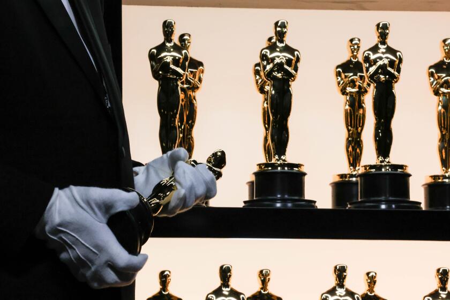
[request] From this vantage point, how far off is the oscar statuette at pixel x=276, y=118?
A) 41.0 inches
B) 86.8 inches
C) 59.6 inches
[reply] B
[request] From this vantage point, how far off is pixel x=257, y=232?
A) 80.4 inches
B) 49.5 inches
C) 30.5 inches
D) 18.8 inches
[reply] A
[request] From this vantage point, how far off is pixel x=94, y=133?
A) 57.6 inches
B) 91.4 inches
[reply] A
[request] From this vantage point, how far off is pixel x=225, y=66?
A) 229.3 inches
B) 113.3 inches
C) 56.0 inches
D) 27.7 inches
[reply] B
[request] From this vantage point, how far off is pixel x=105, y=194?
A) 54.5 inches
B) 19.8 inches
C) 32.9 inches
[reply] A
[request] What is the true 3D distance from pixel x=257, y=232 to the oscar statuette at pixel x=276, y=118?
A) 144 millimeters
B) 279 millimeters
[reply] B
